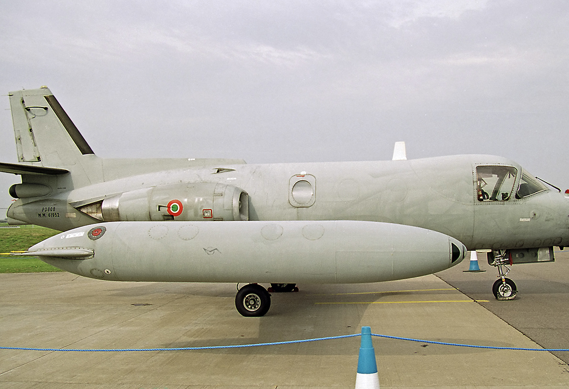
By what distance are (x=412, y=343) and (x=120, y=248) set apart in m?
4.29

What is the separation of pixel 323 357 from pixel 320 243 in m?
1.44

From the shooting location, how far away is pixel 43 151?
10476 mm

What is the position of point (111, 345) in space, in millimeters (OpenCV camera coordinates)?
(-2519, 2206, 6315)

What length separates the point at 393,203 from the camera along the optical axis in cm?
853

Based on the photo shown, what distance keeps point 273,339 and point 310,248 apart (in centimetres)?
172

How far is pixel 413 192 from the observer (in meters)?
8.56

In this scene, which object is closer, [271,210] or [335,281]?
[335,281]

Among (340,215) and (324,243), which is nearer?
(324,243)

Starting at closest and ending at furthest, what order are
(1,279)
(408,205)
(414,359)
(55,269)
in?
(414,359), (408,205), (1,279), (55,269)

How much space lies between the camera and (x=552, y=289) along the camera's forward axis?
1039 cm

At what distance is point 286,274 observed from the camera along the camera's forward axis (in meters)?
5.77

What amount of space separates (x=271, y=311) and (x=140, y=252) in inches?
132

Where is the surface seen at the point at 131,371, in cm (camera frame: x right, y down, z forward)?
(-183, 212, 517)

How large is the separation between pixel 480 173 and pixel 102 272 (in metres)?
7.07

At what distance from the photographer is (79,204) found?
961 cm

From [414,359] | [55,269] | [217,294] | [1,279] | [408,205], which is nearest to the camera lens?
[414,359]

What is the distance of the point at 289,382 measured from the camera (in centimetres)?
474

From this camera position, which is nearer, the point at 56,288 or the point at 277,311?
the point at 277,311

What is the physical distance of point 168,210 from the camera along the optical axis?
27.5 ft

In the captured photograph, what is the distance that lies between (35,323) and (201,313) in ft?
9.69

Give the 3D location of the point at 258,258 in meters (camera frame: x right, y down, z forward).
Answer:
(-0.34, 0.85, 5.81)

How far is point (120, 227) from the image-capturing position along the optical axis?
21.0ft
